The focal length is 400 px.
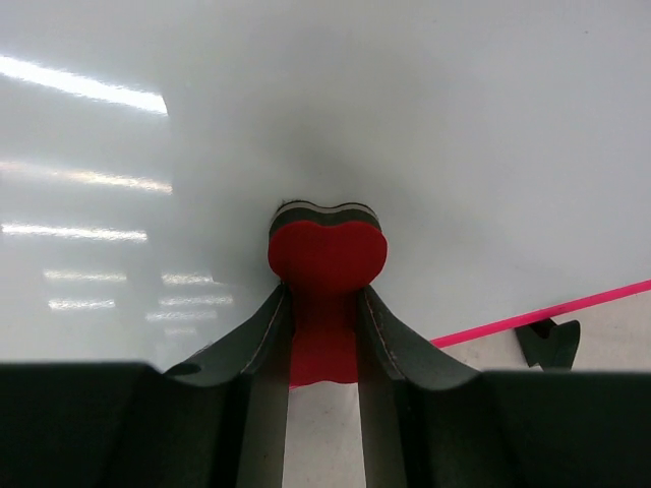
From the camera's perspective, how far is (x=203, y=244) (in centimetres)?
14.2

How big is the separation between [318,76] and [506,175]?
0.081m

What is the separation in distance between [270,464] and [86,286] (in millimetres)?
93

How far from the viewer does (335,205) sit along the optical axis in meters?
0.144

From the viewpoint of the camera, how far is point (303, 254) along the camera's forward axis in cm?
13.2

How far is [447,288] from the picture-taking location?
0.171 m

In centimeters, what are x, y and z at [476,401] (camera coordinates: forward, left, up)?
(3.8, -1.4, -1.4)

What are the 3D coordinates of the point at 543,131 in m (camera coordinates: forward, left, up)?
(0.148, -0.082, 0.044)

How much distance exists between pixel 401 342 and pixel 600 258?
0.465 ft

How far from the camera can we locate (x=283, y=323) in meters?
0.109

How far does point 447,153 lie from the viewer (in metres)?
0.143

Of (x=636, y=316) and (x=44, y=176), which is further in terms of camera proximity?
(x=636, y=316)

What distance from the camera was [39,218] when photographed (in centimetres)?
12.5

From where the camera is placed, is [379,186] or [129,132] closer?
[129,132]

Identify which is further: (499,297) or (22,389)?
(499,297)

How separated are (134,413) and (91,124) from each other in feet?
0.364

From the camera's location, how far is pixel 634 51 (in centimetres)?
14.1

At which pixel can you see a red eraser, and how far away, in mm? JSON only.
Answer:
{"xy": [328, 253], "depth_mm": 133}
